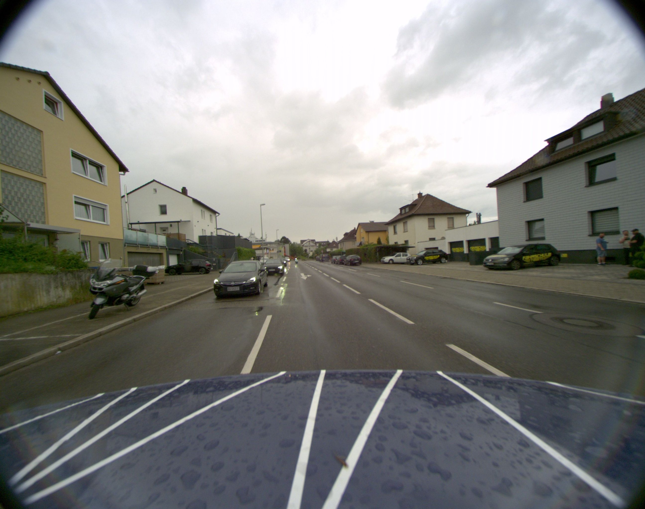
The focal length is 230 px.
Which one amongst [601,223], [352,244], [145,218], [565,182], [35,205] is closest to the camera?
[35,205]

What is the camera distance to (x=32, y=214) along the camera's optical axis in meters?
12.0

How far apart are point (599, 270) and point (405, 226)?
24320 mm

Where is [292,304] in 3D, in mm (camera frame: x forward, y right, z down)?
(7859, -1106, 1650)

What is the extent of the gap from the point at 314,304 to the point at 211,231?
111ft

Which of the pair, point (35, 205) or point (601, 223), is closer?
point (35, 205)

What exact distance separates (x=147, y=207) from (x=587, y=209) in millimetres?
40885

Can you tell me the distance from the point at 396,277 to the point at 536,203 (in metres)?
11.2

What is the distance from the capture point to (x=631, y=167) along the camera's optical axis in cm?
1125

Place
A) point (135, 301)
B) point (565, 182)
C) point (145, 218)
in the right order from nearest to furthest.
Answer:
point (135, 301) → point (565, 182) → point (145, 218)

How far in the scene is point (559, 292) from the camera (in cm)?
792

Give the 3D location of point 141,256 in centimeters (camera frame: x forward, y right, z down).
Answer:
(1981, -1598, -4)

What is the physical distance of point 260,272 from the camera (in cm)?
1015

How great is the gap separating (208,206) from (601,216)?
39.1 meters

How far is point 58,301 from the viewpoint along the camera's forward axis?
771 cm

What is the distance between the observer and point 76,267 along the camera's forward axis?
872cm

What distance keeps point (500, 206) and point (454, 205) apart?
15902 millimetres

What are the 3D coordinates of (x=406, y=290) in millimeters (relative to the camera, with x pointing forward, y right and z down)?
(10115, 3712, 1483)

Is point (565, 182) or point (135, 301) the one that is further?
point (565, 182)

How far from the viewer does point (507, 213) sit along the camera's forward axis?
17970 millimetres

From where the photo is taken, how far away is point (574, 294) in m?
7.59

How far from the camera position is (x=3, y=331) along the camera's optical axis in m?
5.46
